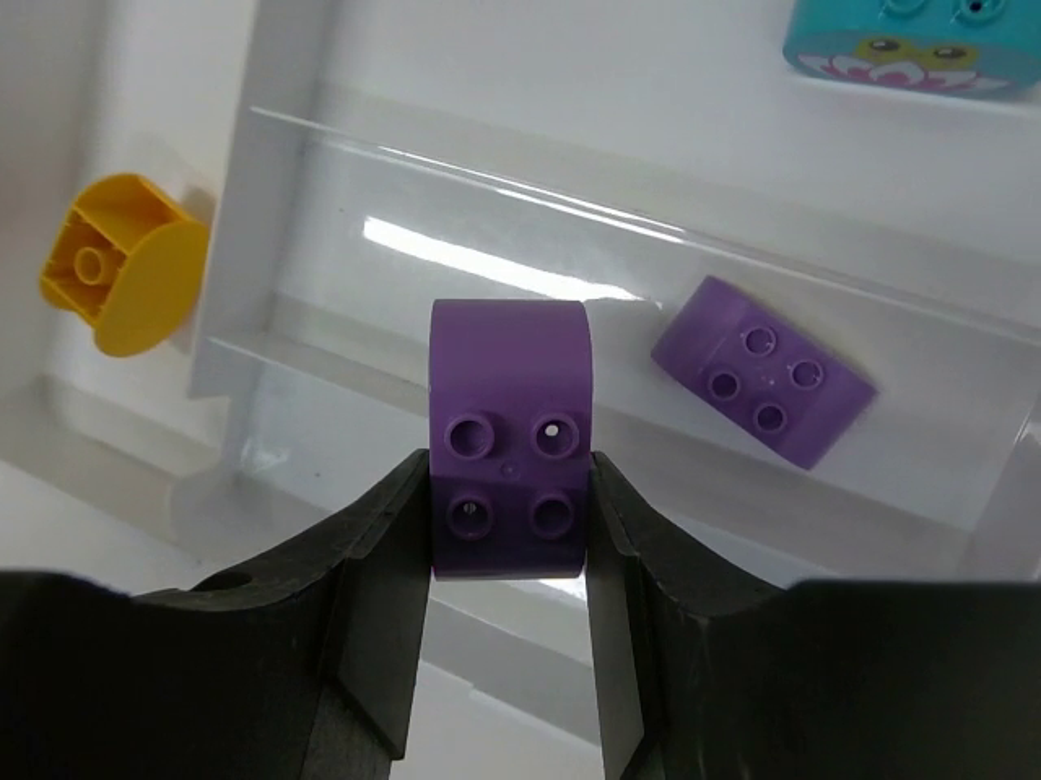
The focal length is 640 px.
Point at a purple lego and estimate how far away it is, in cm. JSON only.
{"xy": [506, 424], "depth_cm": 12.2}
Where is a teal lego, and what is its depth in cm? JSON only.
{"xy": [911, 44], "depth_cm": 15.4}
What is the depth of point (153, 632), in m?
0.04
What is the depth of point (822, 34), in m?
0.16
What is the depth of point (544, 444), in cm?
12.3
